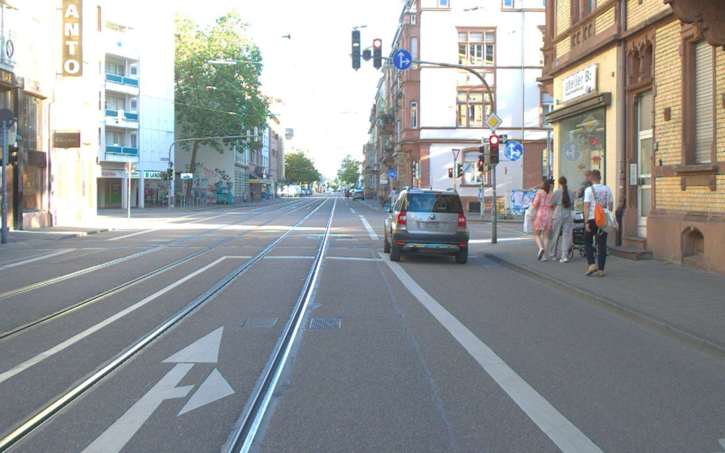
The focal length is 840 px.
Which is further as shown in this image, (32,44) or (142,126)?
(142,126)

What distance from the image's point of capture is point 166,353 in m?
7.49

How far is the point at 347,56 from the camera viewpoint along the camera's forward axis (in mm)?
24940

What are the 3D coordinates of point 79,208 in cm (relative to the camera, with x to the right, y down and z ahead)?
(-1285, -80, 3823)

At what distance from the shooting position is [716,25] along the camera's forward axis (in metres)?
13.3

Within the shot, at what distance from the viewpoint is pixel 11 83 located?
98.2 feet

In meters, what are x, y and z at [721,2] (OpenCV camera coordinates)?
(5.81, -3.45, 13.37)

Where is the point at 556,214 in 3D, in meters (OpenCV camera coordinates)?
(4.09, -0.24, 17.63)

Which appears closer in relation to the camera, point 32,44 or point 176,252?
point 176,252

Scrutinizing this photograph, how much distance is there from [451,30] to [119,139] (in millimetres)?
30897

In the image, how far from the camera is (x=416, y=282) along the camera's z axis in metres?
14.5

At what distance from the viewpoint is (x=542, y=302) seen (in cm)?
1244

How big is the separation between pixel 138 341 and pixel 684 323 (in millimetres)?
6153

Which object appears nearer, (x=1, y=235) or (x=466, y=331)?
(x=466, y=331)

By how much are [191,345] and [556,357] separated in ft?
11.1

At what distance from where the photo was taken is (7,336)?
8.22 m

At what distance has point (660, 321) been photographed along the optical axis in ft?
32.4

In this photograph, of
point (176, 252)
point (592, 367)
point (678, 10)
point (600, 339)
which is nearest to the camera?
point (592, 367)

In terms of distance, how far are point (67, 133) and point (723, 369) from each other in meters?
31.0

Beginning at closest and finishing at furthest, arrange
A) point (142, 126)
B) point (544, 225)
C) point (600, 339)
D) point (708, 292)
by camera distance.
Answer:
point (600, 339) → point (708, 292) → point (544, 225) → point (142, 126)

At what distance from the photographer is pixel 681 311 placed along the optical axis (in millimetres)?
10707

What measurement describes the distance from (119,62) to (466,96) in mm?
30841

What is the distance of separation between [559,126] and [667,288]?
11.1 metres
